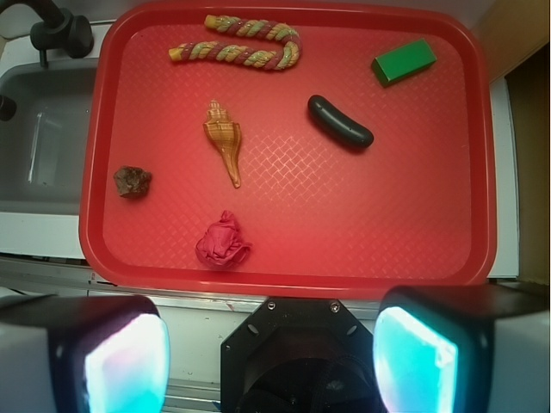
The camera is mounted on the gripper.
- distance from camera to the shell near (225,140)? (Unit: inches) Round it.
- About 11 inches
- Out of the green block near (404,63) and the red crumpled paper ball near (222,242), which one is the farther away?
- The green block
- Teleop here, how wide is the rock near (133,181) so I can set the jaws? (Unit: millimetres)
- About 35 millimetres
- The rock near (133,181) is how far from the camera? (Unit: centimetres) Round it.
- About 27 centimetres
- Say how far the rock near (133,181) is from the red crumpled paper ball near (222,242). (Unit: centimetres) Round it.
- About 11 centimetres
